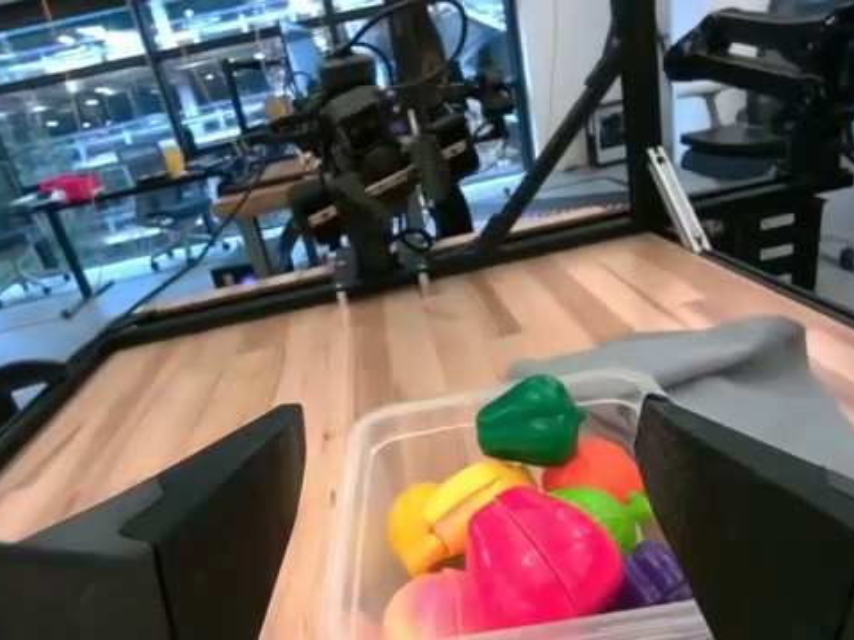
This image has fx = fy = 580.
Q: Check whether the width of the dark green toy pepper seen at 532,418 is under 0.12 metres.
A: Yes
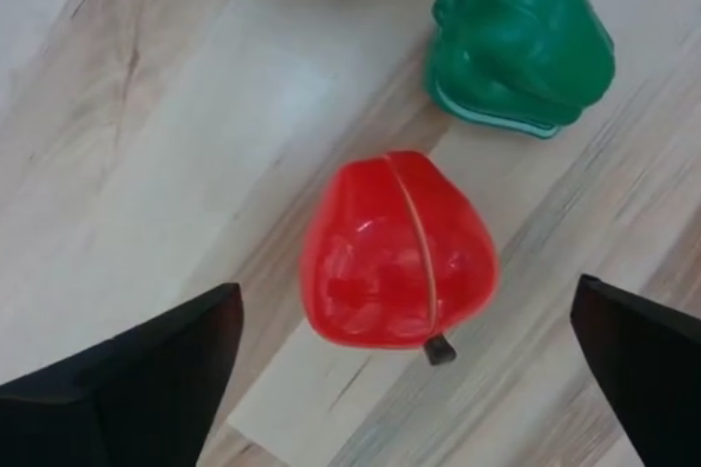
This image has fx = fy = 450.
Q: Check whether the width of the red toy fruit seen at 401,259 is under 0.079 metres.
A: Yes
